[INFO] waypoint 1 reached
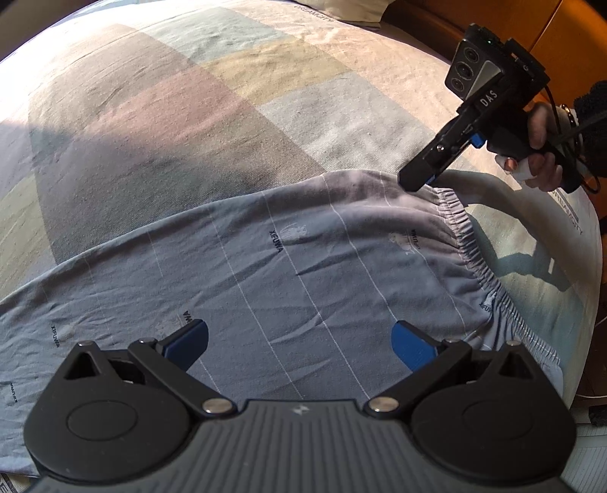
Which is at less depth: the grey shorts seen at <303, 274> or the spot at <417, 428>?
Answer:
spot at <417, 428>
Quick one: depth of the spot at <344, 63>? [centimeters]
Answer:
33.8
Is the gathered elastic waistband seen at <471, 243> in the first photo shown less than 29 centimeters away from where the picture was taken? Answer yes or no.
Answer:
Yes
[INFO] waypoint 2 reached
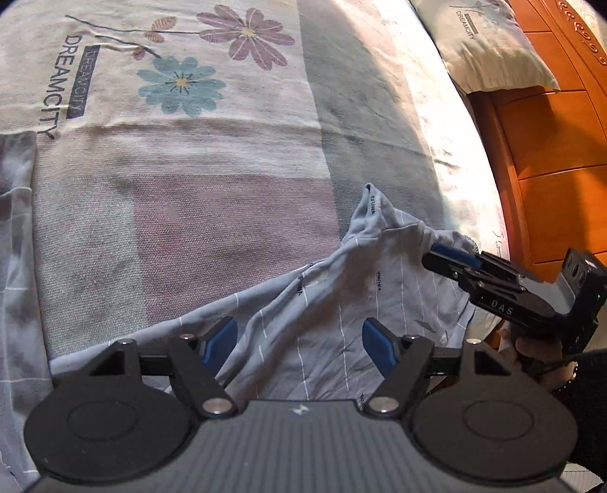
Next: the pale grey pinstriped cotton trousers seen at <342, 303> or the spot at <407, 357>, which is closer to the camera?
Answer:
spot at <407, 357>
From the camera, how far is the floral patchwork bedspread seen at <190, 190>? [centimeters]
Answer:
17.9
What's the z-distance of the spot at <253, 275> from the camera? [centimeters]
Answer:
20.2
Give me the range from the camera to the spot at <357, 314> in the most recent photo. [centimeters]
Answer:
25.3
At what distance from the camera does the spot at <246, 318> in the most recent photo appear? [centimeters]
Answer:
18.7
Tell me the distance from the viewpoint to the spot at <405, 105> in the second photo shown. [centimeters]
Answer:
38.4
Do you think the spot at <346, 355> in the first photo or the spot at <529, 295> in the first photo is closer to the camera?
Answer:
spot at <346, 355> in the first photo
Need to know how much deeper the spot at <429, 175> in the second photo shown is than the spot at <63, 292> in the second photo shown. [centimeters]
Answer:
26.9
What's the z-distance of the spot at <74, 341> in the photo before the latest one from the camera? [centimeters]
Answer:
15.4
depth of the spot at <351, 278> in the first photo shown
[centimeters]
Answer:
20.5
